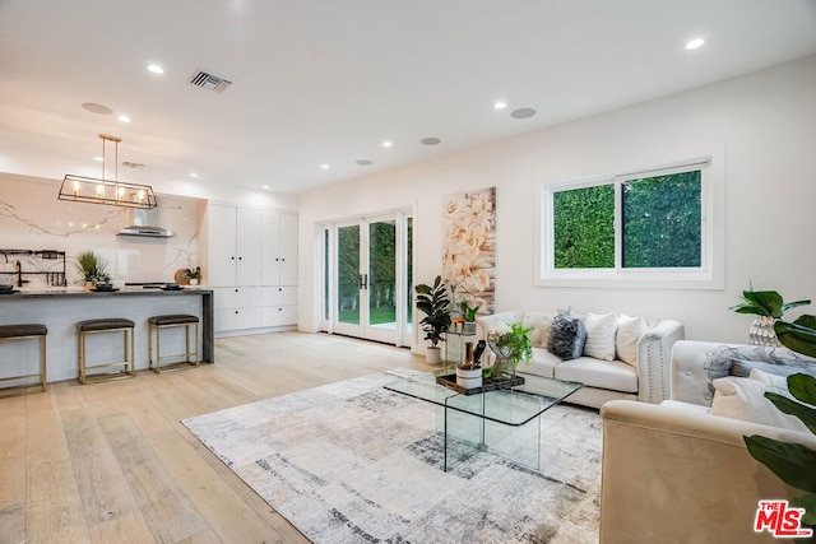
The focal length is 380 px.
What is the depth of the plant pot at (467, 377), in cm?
243.2
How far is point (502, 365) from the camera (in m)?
2.605
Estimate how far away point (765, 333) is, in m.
2.738
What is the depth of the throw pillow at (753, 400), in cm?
134.0
